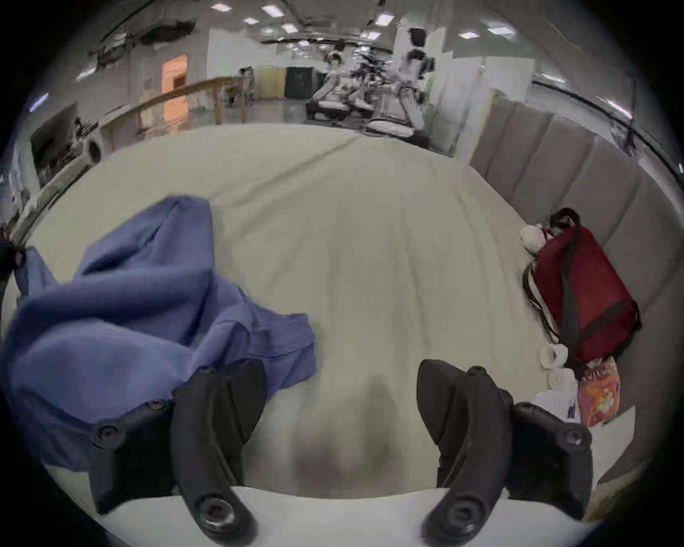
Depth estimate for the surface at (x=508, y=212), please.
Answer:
15.5 inches
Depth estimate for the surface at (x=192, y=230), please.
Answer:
6.7 inches
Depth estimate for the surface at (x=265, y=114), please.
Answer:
128.6 inches
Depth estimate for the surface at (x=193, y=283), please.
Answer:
4.8 inches
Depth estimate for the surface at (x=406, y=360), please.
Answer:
5.6 inches
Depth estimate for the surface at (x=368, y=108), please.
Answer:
130.3 inches
